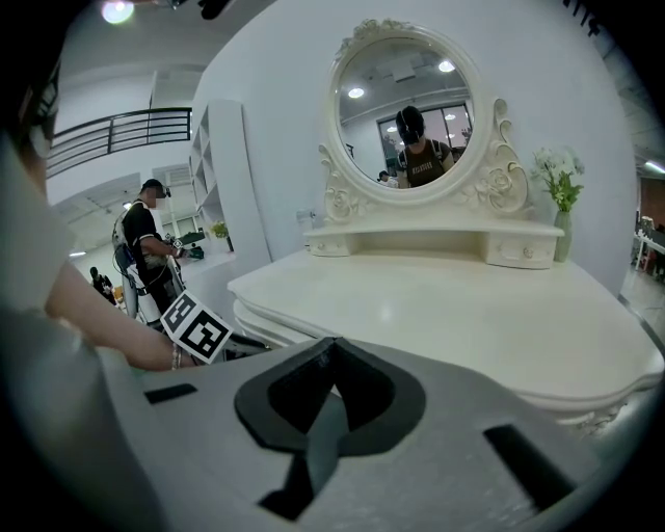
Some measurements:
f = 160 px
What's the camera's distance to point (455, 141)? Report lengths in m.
0.321 m.
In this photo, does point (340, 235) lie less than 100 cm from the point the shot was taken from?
Yes.
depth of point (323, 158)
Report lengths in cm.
54.2 cm.
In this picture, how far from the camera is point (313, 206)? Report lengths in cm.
72.3 cm.
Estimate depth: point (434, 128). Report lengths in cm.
33.8 cm.
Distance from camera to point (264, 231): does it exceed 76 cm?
Yes.
